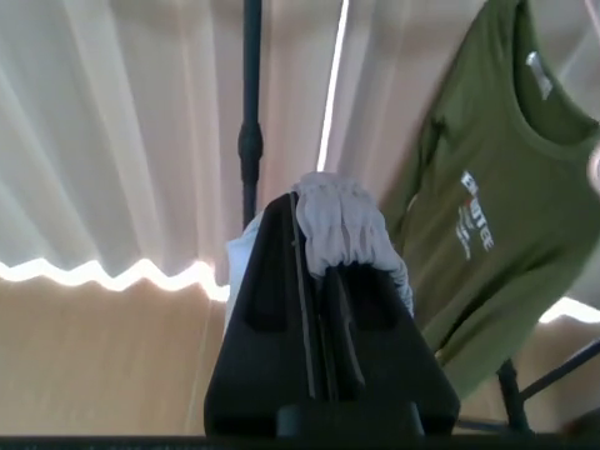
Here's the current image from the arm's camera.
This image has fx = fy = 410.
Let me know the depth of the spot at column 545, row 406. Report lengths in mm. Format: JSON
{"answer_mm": 1105}
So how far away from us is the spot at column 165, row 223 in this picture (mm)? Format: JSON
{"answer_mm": 998}
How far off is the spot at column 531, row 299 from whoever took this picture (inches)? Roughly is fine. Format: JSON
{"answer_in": 15}
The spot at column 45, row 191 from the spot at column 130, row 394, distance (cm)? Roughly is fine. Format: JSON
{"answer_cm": 58}
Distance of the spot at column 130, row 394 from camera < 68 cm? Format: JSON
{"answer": false}
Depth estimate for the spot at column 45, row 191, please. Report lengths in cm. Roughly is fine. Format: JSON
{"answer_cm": 92}
